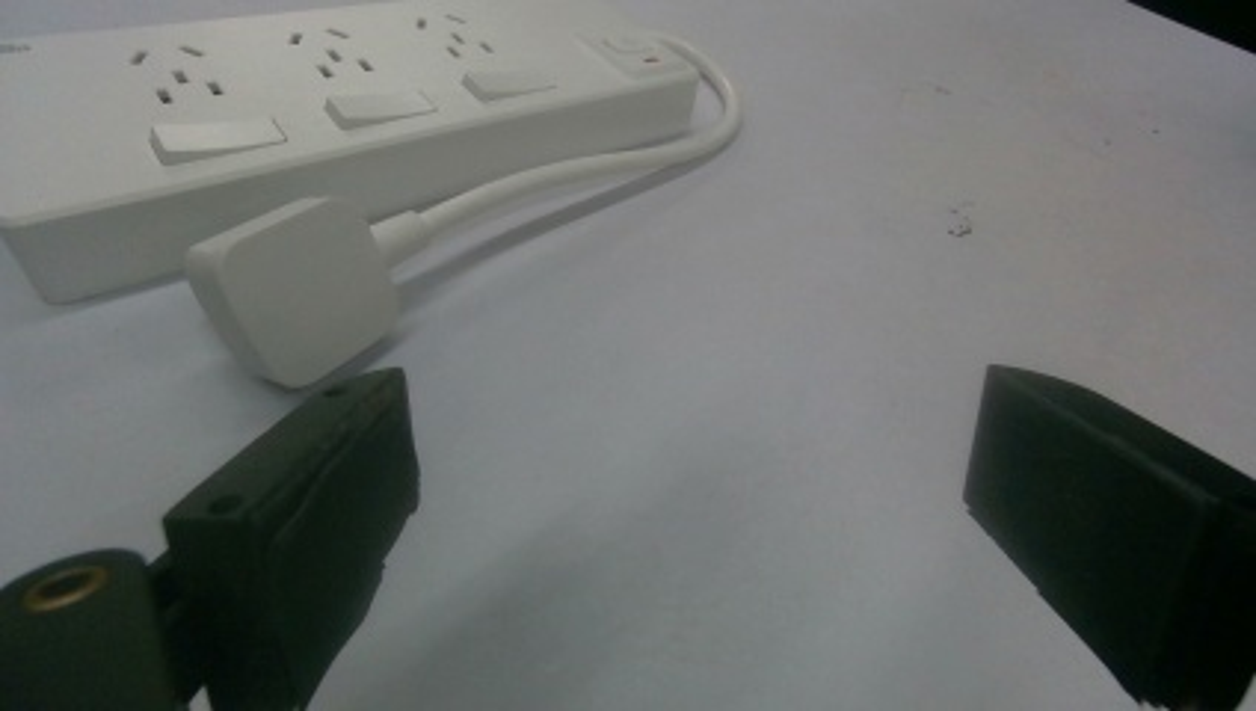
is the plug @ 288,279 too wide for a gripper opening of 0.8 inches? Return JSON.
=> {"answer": true}
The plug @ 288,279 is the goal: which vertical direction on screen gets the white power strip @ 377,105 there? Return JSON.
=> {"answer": "down"}
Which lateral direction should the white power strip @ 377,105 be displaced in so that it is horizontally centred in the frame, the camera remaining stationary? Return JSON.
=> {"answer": "right"}
